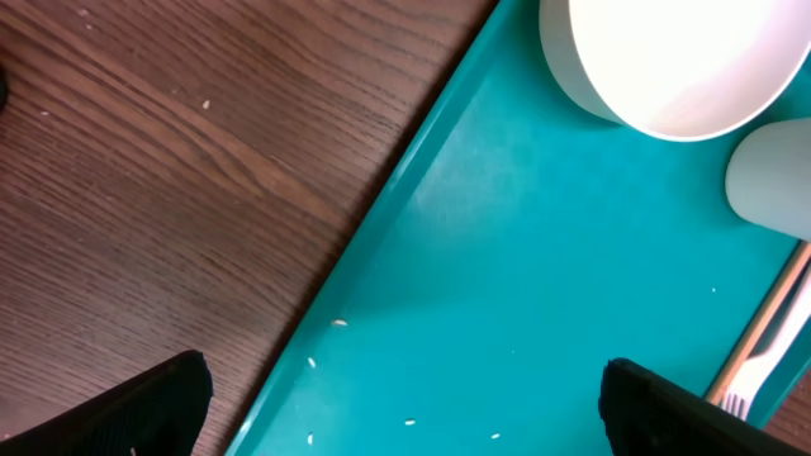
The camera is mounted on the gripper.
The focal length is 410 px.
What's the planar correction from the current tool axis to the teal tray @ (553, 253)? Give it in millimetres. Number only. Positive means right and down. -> +81, +40
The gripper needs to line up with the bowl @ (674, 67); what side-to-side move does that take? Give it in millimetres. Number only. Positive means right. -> +136
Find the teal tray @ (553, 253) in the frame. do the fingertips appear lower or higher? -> lower
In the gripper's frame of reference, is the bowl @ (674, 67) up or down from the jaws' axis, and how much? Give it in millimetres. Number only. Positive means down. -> -55
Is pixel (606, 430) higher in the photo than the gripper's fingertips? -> no
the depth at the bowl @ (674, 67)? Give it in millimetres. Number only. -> 206
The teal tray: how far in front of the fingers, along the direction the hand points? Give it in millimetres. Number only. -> 127
